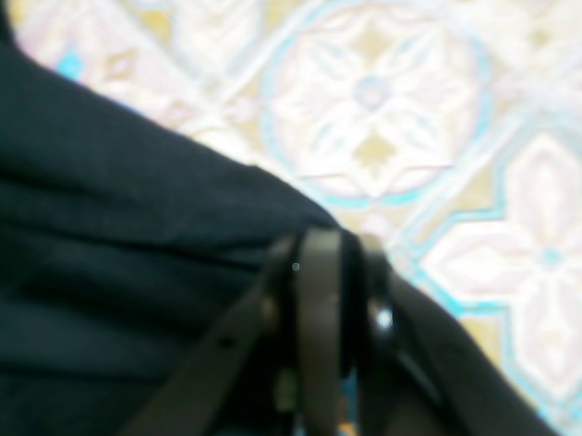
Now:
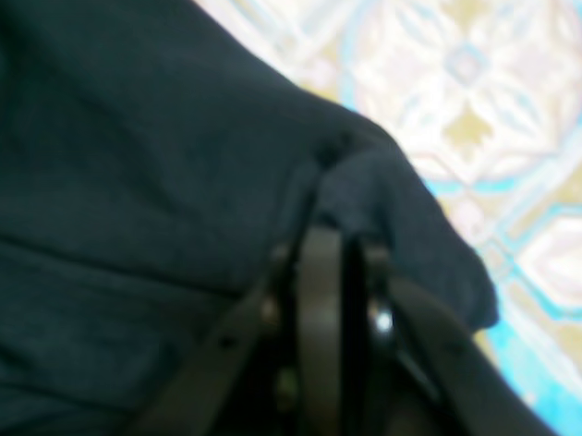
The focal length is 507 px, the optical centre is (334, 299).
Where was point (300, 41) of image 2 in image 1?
[224, 82]
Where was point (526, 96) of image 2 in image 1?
[424, 118]
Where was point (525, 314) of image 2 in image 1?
hidden
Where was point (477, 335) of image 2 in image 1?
hidden
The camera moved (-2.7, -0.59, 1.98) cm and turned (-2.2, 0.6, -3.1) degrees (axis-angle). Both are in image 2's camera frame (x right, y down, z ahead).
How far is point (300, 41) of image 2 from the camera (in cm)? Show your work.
Same point in image 1: (224, 82)
Lens distortion: small
Without the rotation = (224, 82) rotated by (2.2, -0.6, 3.1) degrees = (229, 52)
Shift in x = 229 - 300 = -71 px
Pixels from centre = 229 - 334 = -105 px
Depth = (focal length × move right - pixels from centre × move ahead) / shift = (507 × (-2.7) - (-105) × 1.98) / (-71) = (-1368.9 - (-207.9)) / (-71) = -1161 / (-71) = 16.4 cm
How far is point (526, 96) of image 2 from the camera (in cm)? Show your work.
Same point in image 1: (424, 118)
Lens distortion: small
Without the rotation = (424, 118) rotated by (2.2, -0.6, 3.1) degrees = (430, 101)
Shift in x = 430 - 526 = -96 px
Pixels from centre = 430 - 334 = 96 px
Depth = (focal length × move right - pixels from centre × move ahead) / shift = (507 × (-2.7) - 96 × 1.98) / (-96) = (-1368.9 - 190.08) / (-96) = -1558.98 / (-96) = 16.2 cm
